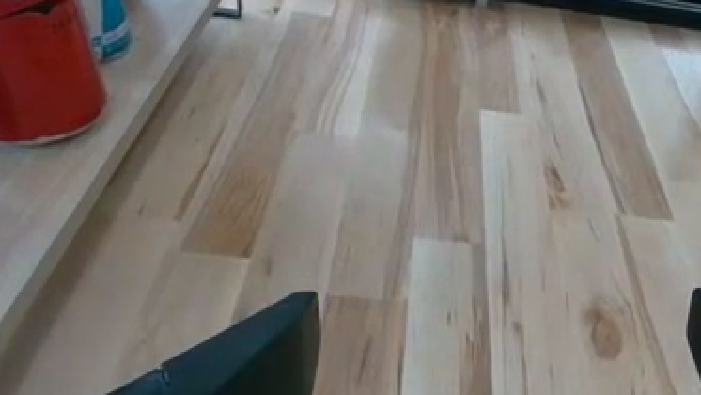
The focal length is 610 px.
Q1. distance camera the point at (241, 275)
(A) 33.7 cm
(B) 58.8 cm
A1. A

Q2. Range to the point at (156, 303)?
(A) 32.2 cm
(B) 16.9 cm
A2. A

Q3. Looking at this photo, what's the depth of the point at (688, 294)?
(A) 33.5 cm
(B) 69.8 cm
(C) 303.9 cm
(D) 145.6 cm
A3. A

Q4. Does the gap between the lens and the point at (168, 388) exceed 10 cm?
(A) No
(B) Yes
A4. A

